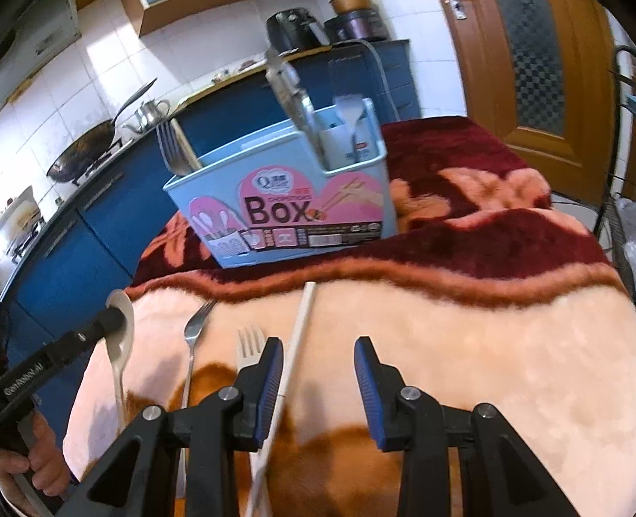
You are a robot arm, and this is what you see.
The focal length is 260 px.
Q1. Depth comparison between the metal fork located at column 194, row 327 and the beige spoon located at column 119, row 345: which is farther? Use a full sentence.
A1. Comparing how far the metal fork located at column 194, row 327 and the beige spoon located at column 119, row 345 are from the camera, the farther is the metal fork.

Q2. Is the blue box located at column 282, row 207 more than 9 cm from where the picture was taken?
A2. Yep

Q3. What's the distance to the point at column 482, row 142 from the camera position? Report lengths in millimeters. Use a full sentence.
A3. The z-distance from the camera to the point at column 482, row 142 is 287 mm.

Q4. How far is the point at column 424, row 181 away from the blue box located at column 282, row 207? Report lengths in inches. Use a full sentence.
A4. The real-world distance between the point at column 424, row 181 and the blue box located at column 282, row 207 is approximately 6.3 in.

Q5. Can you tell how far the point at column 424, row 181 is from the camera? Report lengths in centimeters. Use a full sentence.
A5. From where the picture was taken, the point at column 424, row 181 is about 25.8 cm away.

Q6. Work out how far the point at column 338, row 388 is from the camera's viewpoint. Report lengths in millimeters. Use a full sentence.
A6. Seen from the camera, the point at column 338, row 388 lies at a depth of 137 mm.

